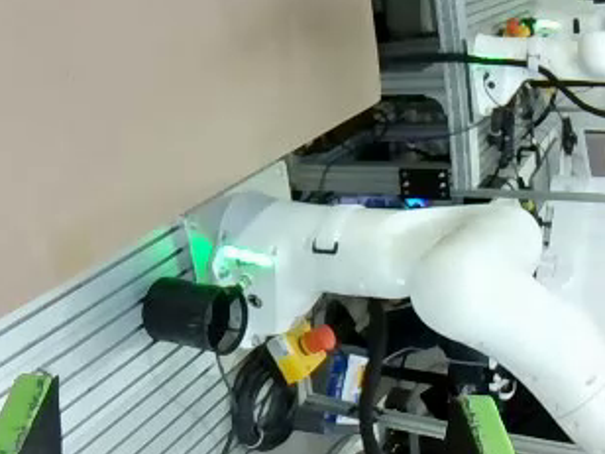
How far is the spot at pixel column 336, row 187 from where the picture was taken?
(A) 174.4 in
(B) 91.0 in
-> (B) 91.0 in
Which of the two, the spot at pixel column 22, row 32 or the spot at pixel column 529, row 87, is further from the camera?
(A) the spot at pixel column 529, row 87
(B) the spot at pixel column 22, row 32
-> (A) the spot at pixel column 529, row 87
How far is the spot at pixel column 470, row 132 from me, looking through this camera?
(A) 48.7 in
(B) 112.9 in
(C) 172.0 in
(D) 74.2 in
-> (D) 74.2 in
